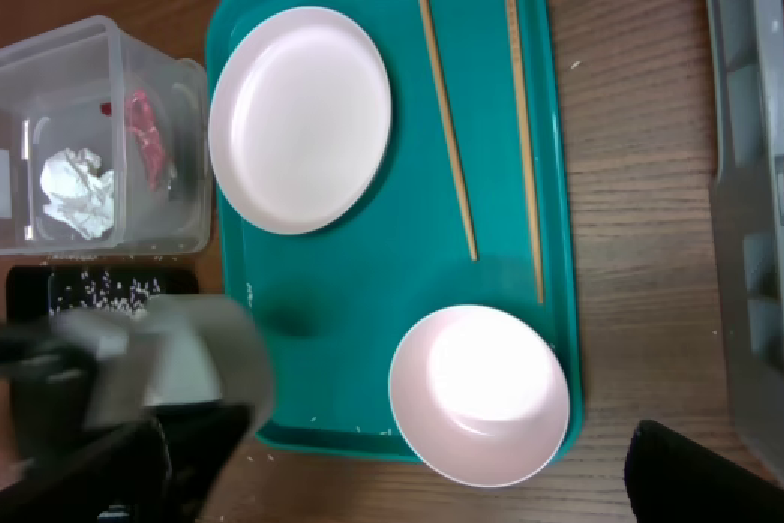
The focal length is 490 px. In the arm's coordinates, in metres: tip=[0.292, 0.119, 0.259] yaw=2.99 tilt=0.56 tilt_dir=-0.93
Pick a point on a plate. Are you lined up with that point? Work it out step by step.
Plate: pixel (300, 119)
Where the gripper would land: (553, 305)
Offset right in the picture ≈ -0.211 m
Offset up in the picture ≈ 0.149 m
Picture right, in the arm's axes = (cos(yaw), sin(yaw)) = (cos(2.99), sin(2.99)) = (-0.989, 0.151)
Picture up, in the arm's axes = (-sin(yaw), cos(yaw)) = (-0.151, -0.989)
Move = offset right · picture right + offset up · picture up = -0.211 · (-0.989, 0.151) + 0.149 · (-0.151, -0.989) = (0.186, -0.179) m
Target = tip + move = (0.292, 0.119) + (0.186, -0.179) = (0.478, -0.060) m
Length of the move = √(0.186² + (-0.179)²) = 0.258 m
Lined up (within 0.02 m)? 0.258 ≥ 0.02, so no
